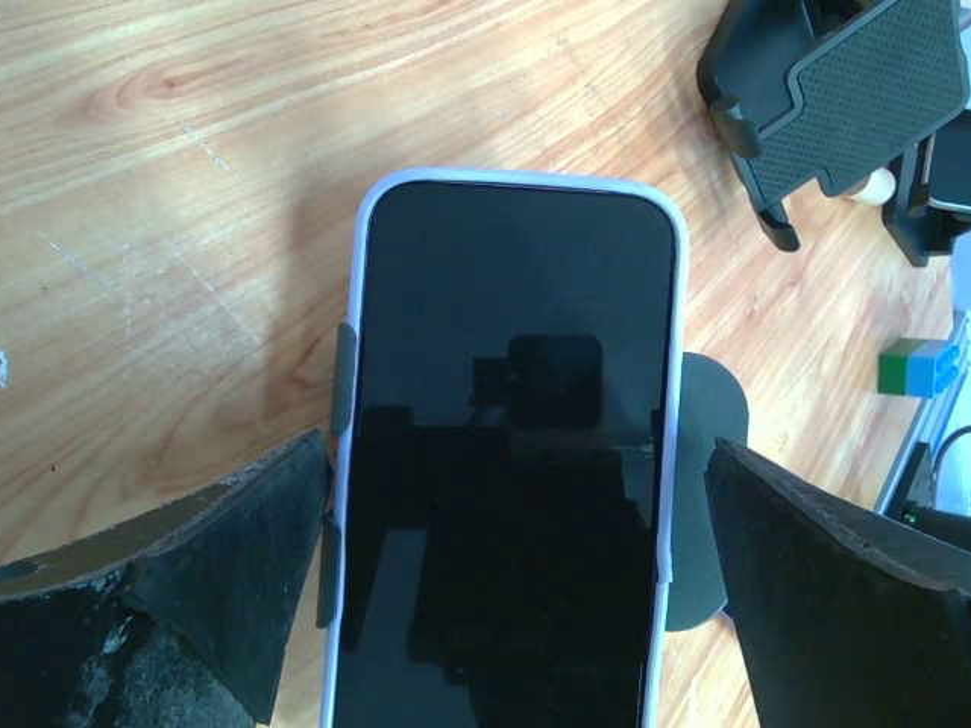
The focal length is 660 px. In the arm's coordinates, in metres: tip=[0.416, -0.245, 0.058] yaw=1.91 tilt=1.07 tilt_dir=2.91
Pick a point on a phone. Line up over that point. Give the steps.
Phone: pixel (509, 443)
Going straight down, the gripper lands at: (517, 446)
Gap right in the picture ≈ -0.008 m
Gap up in the picture ≈ 0.003 m
Picture right, in the arm's axes = (cos(yaw), sin(yaw)) = (cos(1.91), sin(1.91)) = (-0.333, 0.943)
Picture up, in the arm's axes = (-sin(yaw), cos(yaw)) = (-0.943, -0.333)
Move = gap right * picture right + gap up * picture up = -0.008 * (-0.333, 0.943) + 0.003 * (-0.943, -0.333) = (0.000, -0.009) m
Target = tip + move = (0.416, -0.245) + (0.000, -0.009) = (0.416, -0.254) m
Distance to move = sqrt(0.000^2 + (-0.009)^2) = 0.009 m
Lined up already (within 0.02 m)? 0.009 < 0.02, so yes
